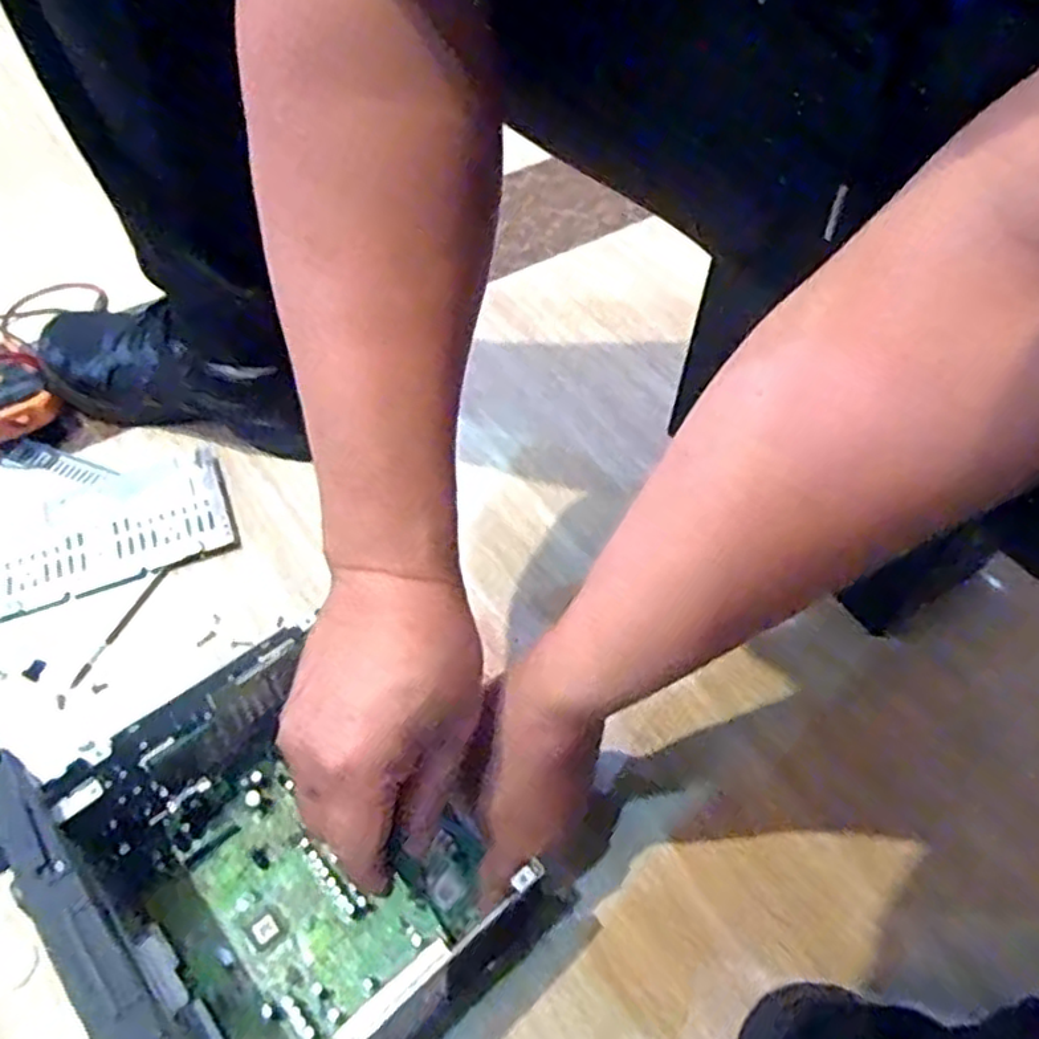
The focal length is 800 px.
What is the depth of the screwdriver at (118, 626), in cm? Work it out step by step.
Opposite edges: (166, 568), (70, 689)
Actual size parallel to the image plane ≈ 10.3 cm
Size in the image = sqrt((166 - 70)^2 + (689 - 568)^2) = 154 px
Distance = focal length * actual size / size in the image = 800 * 10.3 / 154 = 53.5 cm
